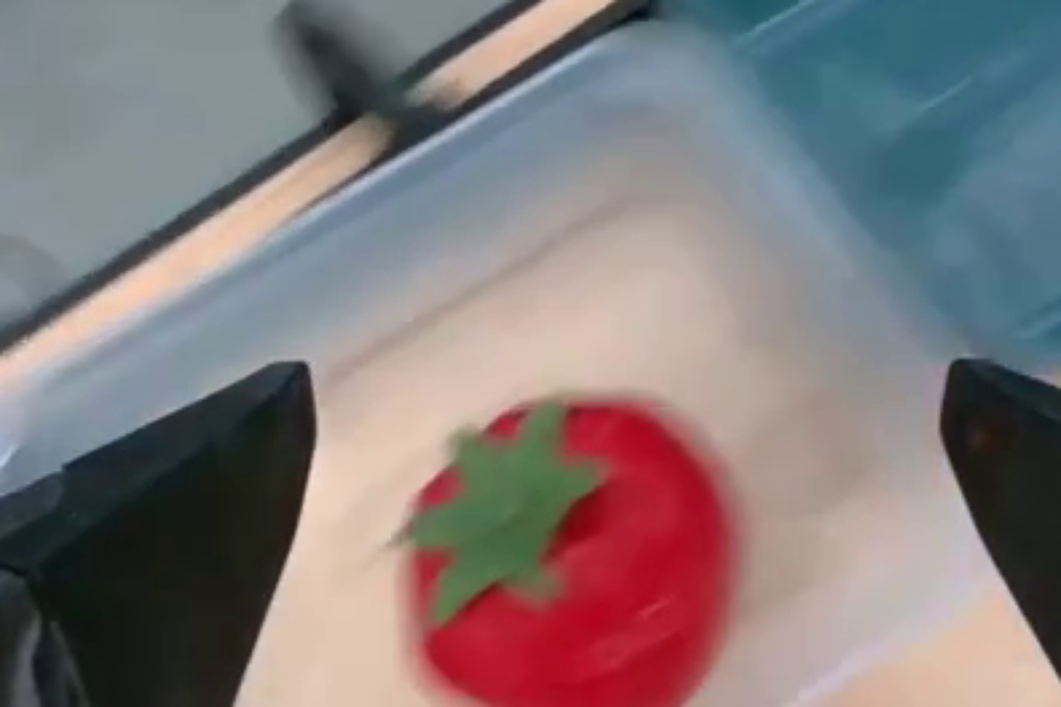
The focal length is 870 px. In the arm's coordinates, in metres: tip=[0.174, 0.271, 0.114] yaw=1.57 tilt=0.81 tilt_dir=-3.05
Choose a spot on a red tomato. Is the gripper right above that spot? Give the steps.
Red tomato: pixel (569, 553)
Spot straight below the gripper: (635, 491)
Error right in the image: about -0.013 m
Error up in the image: about -0.010 m
Image right, in the arm's axes = (cos(yaw), sin(yaw)) = (cos(1.57), sin(1.57)) = (0.001, 1.000)
Image up, in the arm's axes = (-sin(yaw), cos(yaw)) = (-1.000, 0.001)
Move = error right * image right + error up * image up = -0.013 * (0.001, 1.000) + (-0.010) * (-1.000, 0.001) = (0.010, -0.013) m
Target = tip + move = (0.174, 0.271) + (0.010, -0.013) = (0.184, 0.258) m
Distance to move = sqrt(0.010^2 + (-0.013)^2) = 0.016 m
Lined up (within 0.02 m)? 0.016 < 0.02, so yes
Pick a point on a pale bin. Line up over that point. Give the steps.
Pale bin: pixel (810, 274)
Spot straight below the gripper: (635, 491)
Error right in the image: about 0.048 m
Error up in the image: about 0.065 m
Image right, in the arm's axes = (cos(yaw), sin(yaw)) = (cos(1.57), sin(1.57)) = (0.001, 1.000)
Image up, in the arm's axes = (-sin(yaw), cos(yaw)) = (-1.000, 0.001)
Move = error right * image right + error up * image up = 0.048 * (0.001, 1.000) + 0.065 * (-1.000, 0.001) = (-0.065, 0.048) m
Target = tip + move = (0.174, 0.271) + (-0.065, 0.048) = (0.109, 0.319) m
Distance to move = sqrt((-0.065)^2 + 0.048^2) = 0.081 m
Lined up to begin with (within 0.02 m)? 0.081 >= 0.02, so no
